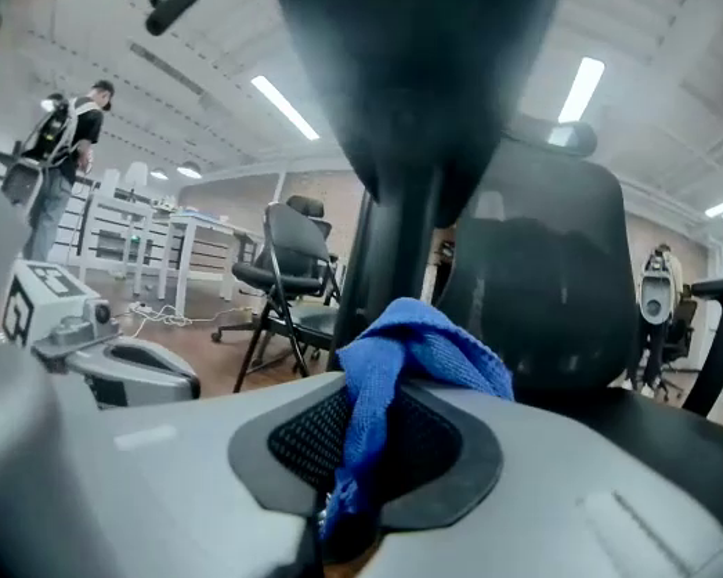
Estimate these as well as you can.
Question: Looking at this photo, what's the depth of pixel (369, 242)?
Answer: approx. 33.0 centimeters

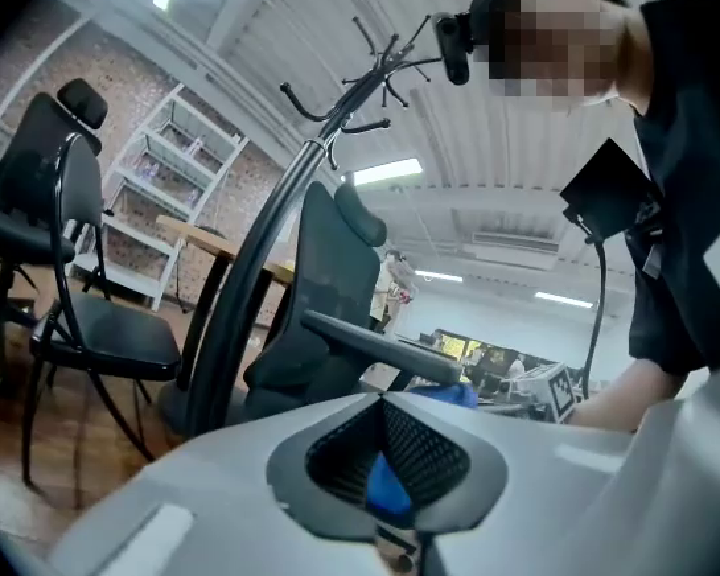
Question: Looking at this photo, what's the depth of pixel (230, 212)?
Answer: approx. 226.8 centimeters

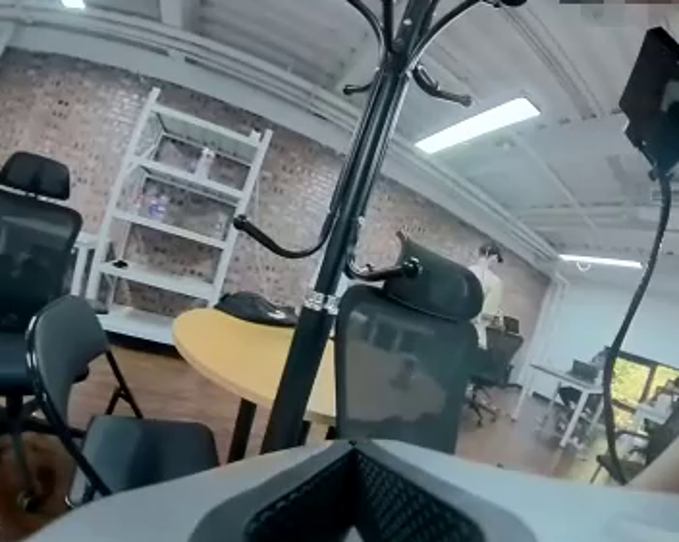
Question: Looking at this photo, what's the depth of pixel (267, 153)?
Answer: approx. 272.8 centimeters

